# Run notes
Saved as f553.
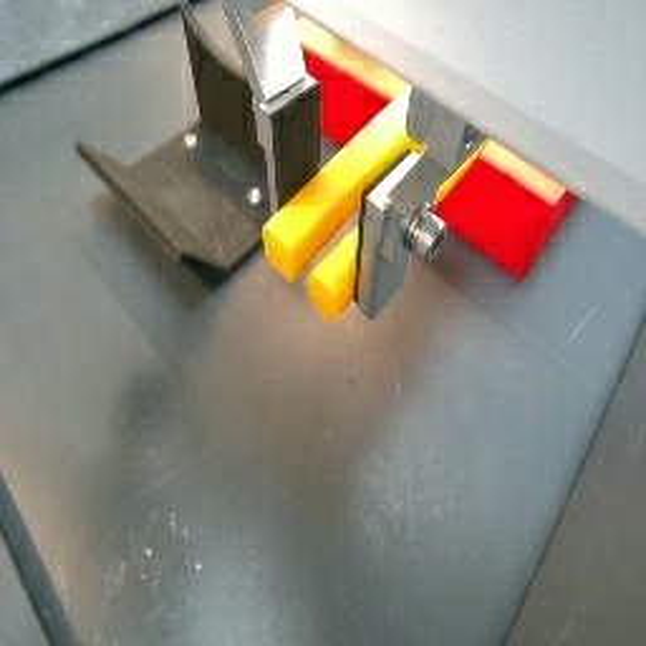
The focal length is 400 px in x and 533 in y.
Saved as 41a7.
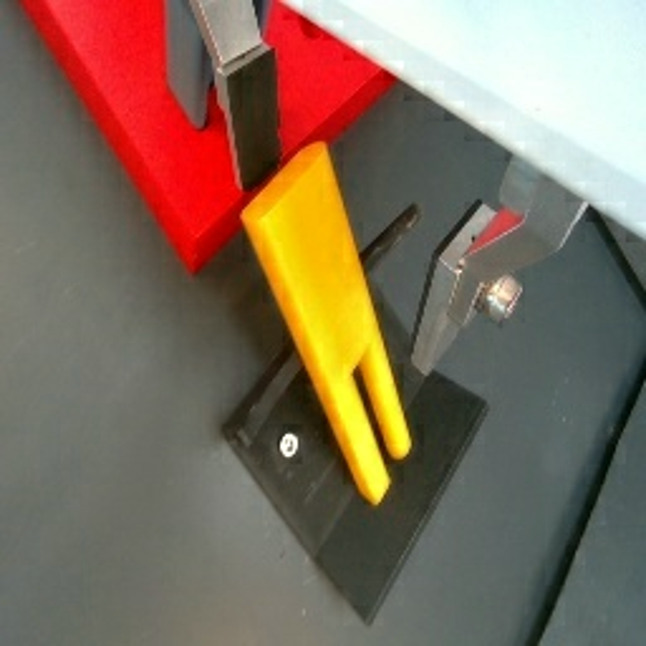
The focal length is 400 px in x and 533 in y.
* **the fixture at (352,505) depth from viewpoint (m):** 0.232
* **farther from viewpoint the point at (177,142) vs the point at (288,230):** point at (177,142)
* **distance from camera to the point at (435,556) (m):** 0.256
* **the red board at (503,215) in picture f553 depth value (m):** 0.243
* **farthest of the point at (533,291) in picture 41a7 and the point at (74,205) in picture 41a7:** point at (533,291) in picture 41a7
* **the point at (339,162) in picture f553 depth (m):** 0.157
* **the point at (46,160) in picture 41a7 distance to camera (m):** 0.213
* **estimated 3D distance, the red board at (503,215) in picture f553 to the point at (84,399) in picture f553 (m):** 0.259
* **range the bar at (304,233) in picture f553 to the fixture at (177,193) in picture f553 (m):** 0.180
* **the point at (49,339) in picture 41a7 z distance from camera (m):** 0.202
